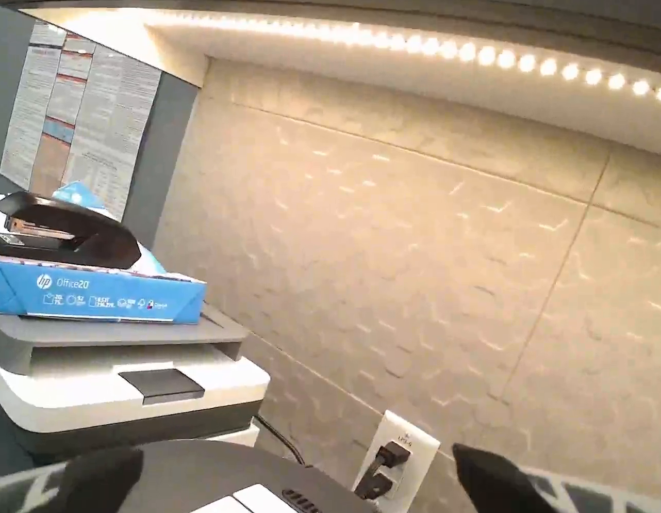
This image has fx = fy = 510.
is the point at x=655, y=335 further away than 70 cm from cam
(yes/no)
Answer: No.
Okay, the point at x=490, y=331 versus the point at x=241, y=226: which one's closer to the camera?
Answer: The point at x=490, y=331.
What's the range from the camera to the point at x=528, y=398 in cm?
Answer: Approx. 50.2 cm.
Does the camera see the point at x=358, y=306 from a shorter distance than the point at x=101, y=287? (yes/no)
Answer: No.
What's the depth to the point at x=416, y=457 in cm?
Answer: Approx. 55.4 cm.
Checking: how far is the point at x=416, y=457 from the point at x=655, y=335 in cm?
Answer: Approx. 27.8 cm.
